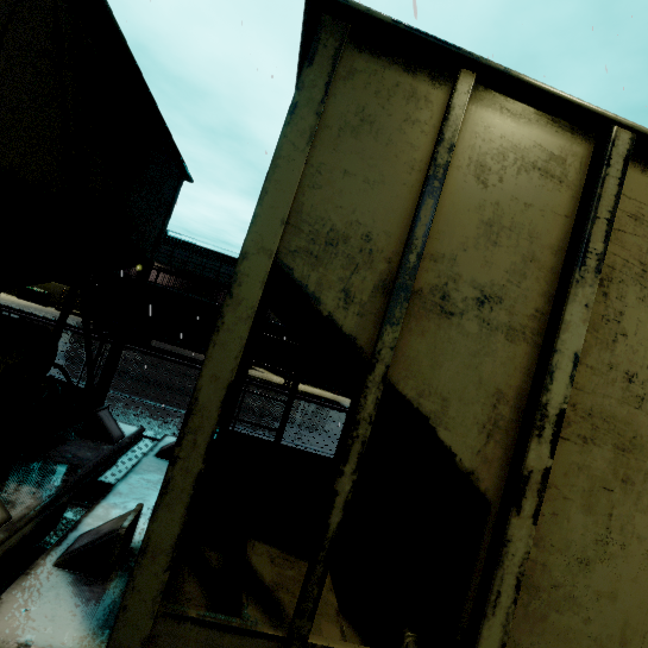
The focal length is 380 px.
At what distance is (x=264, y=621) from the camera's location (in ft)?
5.38

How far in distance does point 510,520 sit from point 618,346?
3.22ft

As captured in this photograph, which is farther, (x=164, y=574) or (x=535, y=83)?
(x=535, y=83)

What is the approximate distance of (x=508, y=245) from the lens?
5.85 feet

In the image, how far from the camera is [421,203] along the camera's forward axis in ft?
5.52

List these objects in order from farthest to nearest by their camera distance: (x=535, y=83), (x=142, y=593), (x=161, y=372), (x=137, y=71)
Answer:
(x=161, y=372), (x=137, y=71), (x=535, y=83), (x=142, y=593)

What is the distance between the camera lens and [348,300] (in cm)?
167

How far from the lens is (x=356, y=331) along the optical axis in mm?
1668

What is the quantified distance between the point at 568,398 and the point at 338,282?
1.16m

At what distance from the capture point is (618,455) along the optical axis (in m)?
1.84

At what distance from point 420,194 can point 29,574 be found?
252 cm

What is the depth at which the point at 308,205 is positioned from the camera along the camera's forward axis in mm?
1650

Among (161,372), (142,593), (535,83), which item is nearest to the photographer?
(142,593)

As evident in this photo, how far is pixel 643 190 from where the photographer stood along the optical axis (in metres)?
1.90

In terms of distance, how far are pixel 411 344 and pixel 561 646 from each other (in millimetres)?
1541

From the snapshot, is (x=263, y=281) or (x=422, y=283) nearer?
(x=263, y=281)

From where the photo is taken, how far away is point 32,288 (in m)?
26.7

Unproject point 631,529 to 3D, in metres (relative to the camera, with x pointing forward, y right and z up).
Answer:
(1.84, 1.46, -0.97)

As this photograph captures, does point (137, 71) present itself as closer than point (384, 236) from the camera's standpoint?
No

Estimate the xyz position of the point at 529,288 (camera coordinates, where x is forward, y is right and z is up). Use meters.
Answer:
(1.80, 0.97, 0.17)

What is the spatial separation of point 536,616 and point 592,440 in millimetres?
835

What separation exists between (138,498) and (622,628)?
9.44 ft

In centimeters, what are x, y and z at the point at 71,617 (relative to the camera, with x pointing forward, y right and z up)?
(164, -108, -125)
